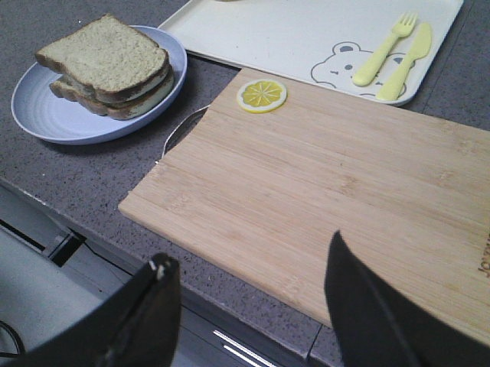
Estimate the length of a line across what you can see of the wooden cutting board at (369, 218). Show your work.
Actual size ≈ 30.2 cm
Edge pixels: (157, 163), (484, 248)
Size in pixels = √((484 - 157)² + (248 - 163)²) = 338 px
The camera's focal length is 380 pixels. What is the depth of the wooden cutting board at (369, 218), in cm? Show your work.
Depth = focal length × actual size / size in pixels = 380 × 30.2 / 338 = 34.0 cm
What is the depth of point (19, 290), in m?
1.326
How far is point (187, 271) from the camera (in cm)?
33.3
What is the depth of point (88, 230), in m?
0.377
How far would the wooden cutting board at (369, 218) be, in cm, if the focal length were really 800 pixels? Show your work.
Depth = focal length × actual size / size in pixels = 800 × 30.2 / 338 = 71.5 cm
